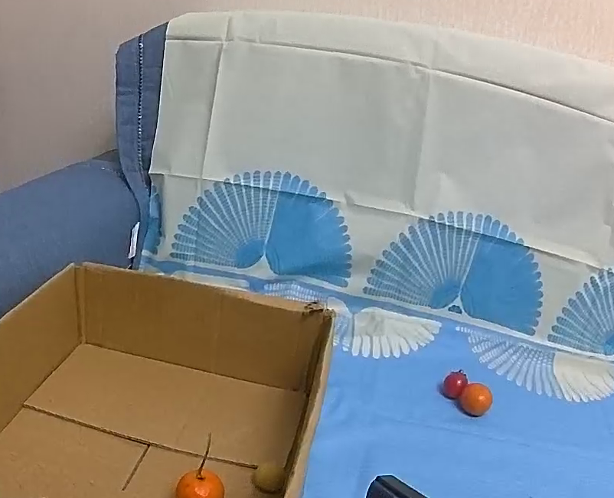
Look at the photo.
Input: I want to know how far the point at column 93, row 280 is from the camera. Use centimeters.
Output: 59.0 centimeters
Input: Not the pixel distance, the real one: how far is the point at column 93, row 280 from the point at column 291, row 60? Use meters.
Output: 0.452 meters
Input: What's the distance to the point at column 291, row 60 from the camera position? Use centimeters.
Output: 83.2 centimeters
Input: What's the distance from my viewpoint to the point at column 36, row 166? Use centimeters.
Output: 113.0 centimeters
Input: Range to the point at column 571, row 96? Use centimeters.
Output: 78.3 centimeters
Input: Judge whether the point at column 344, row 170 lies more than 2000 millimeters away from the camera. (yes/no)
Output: no
